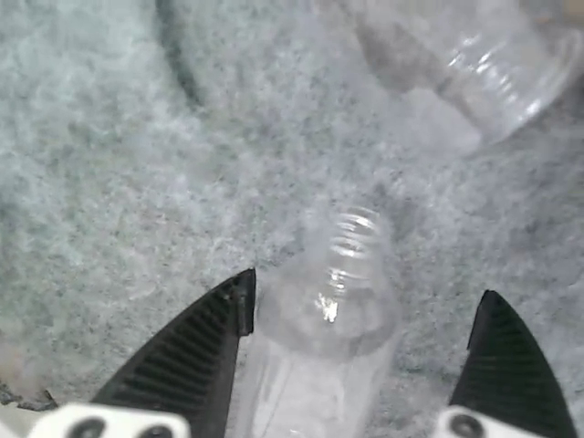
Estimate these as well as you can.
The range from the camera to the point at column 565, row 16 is 10.5 cm.
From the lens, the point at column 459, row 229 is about 13.0 cm away.
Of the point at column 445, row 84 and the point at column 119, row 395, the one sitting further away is the point at column 445, row 84.
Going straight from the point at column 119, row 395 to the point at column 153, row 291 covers 6.5 cm.
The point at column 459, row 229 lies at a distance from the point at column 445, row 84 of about 4.5 cm.
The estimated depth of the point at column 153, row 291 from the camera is 14.3 cm.
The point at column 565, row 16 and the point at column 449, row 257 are 7.3 cm apart.
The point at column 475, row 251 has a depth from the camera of 13.2 cm.
